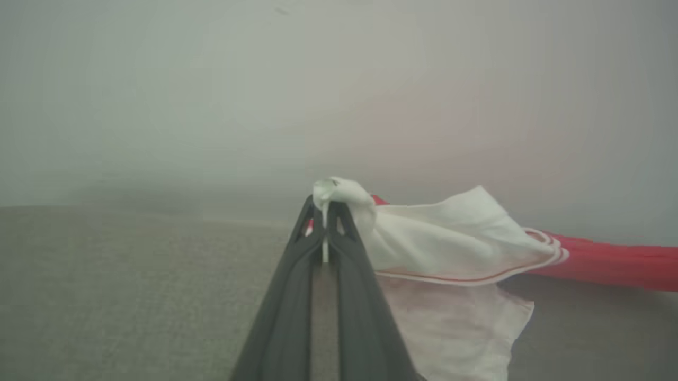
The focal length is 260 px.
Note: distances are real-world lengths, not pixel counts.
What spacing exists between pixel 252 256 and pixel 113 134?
0.352m

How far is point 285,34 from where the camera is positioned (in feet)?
0.978

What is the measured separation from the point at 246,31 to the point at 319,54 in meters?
0.088

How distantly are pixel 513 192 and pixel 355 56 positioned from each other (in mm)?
327

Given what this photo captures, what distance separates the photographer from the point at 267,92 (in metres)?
0.341

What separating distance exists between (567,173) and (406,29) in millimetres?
329

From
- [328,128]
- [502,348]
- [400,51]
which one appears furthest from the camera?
[328,128]

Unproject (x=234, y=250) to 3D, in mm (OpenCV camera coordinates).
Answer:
(-91, 62, 230)

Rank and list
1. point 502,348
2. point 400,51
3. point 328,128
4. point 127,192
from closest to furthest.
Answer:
point 502,348
point 400,51
point 328,128
point 127,192

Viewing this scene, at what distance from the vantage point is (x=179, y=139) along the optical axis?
0.394 m

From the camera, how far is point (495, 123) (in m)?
0.345

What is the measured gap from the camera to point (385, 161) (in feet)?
1.282

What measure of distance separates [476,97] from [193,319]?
1.224 feet

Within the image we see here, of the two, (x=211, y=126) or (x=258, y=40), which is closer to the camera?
(x=258, y=40)

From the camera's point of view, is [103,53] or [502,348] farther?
[103,53]

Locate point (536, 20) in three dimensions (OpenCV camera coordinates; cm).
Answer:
(21.5, -17.5, 27.2)

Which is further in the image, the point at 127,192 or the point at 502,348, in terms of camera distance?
the point at 127,192

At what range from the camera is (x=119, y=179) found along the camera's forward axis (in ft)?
1.330

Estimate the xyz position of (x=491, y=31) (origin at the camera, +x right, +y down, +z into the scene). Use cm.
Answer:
(17.0, -16.6, 28.2)

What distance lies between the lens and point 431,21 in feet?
0.922

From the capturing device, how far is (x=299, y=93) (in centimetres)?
33.9

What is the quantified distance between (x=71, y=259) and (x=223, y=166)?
0.243m

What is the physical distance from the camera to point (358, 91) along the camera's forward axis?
0.331 metres
